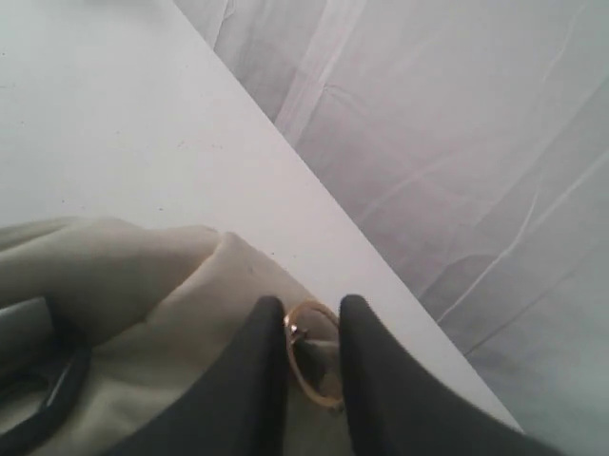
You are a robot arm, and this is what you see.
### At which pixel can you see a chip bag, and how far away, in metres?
Not in view.

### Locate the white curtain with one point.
457,142

